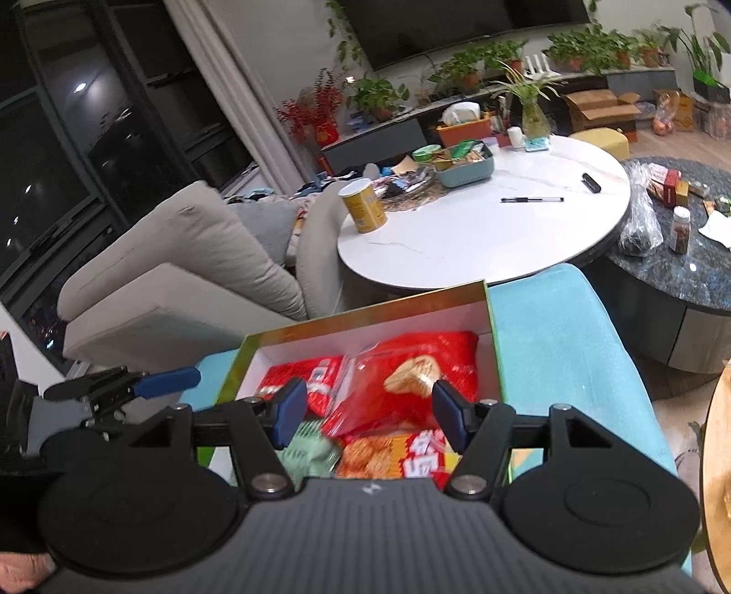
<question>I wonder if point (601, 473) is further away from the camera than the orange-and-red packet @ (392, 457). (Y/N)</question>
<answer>N</answer>
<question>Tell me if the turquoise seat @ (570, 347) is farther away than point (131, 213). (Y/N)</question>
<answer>N</answer>
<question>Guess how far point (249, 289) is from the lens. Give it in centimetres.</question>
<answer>Approximately 58.9 cm.</answer>
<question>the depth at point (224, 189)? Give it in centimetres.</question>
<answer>Looks like 185.5 cm.</answer>
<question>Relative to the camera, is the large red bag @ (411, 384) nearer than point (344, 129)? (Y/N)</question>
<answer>Y</answer>
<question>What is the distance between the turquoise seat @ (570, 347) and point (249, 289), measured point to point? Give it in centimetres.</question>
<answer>The distance is about 51.6 cm.</answer>
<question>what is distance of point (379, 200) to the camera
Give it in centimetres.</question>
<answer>Roughly 81.7 cm.</answer>
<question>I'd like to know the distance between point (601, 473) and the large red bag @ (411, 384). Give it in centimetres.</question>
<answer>approx 20.3 cm</answer>
